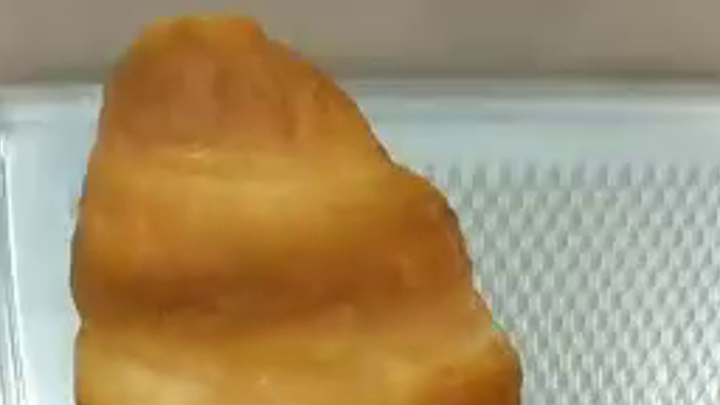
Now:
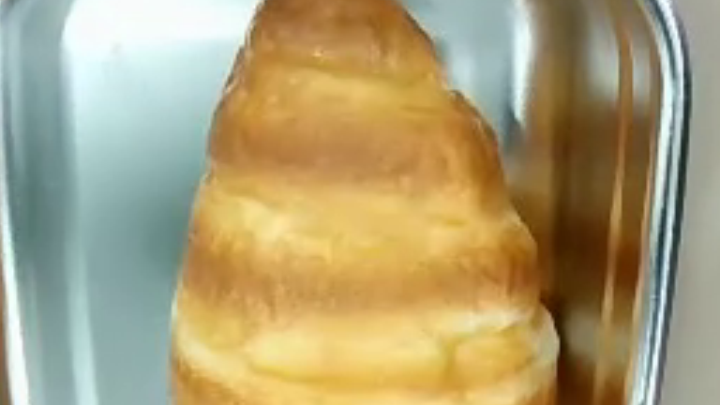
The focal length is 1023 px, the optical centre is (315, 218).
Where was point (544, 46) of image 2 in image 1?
out of view
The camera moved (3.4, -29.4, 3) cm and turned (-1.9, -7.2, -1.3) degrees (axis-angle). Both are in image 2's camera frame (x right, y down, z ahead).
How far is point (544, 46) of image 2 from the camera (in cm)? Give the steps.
Same point in image 1: out of view, so can't triangulate
Depth by eye ~ 18.1 cm
